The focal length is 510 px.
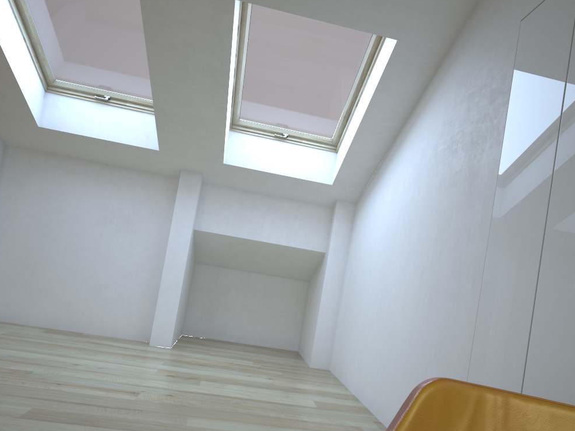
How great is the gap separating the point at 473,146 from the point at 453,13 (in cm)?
96

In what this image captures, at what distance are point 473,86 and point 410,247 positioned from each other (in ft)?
3.58

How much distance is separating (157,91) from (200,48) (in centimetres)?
64

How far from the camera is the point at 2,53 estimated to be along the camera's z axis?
13.3 ft

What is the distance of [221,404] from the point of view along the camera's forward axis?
316 cm

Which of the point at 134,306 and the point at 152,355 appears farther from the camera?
the point at 134,306

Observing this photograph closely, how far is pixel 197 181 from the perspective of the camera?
5.13 metres

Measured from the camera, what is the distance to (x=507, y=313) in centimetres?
205

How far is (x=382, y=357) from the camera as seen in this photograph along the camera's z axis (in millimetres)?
3523

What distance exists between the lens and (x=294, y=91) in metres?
4.52

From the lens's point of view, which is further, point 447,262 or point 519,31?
point 447,262

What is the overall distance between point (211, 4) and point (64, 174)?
2630 mm

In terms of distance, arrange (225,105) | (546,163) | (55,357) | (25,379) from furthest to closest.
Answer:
1. (225,105)
2. (55,357)
3. (25,379)
4. (546,163)

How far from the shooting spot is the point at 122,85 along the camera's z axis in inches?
188

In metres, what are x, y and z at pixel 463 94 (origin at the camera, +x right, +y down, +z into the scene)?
(1.03, -0.71, 3.01)

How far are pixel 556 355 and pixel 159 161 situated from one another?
4.12 metres

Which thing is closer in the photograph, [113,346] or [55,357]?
[55,357]

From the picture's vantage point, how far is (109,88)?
4.83 metres

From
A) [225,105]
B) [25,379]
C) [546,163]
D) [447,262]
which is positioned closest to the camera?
[546,163]

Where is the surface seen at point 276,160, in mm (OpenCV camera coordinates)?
(-99, -519, 4995)

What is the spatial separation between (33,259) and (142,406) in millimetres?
2780

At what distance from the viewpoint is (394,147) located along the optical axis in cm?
426

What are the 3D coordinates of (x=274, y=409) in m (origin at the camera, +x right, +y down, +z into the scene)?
(-0.09, 1.24, 3.22)
